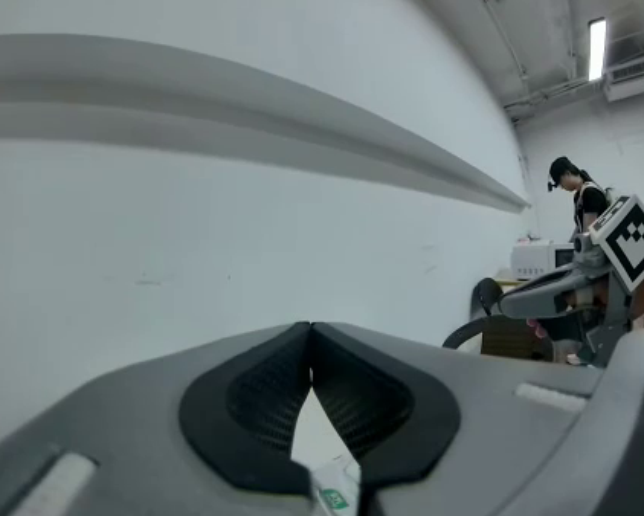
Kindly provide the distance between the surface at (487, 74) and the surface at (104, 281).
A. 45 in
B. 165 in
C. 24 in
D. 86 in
B. 165 in
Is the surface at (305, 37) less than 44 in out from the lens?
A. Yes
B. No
A. Yes
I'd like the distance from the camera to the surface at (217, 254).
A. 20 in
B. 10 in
A. 20 in
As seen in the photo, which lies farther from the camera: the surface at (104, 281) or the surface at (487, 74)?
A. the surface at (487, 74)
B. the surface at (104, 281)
A. the surface at (487, 74)
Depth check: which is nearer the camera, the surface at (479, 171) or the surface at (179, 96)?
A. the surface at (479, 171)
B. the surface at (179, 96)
B. the surface at (179, 96)
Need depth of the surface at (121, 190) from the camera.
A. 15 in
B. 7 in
A. 15 in
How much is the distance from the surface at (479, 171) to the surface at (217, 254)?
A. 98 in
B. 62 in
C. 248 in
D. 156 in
B. 62 in
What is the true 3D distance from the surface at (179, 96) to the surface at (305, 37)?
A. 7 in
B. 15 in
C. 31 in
B. 15 in
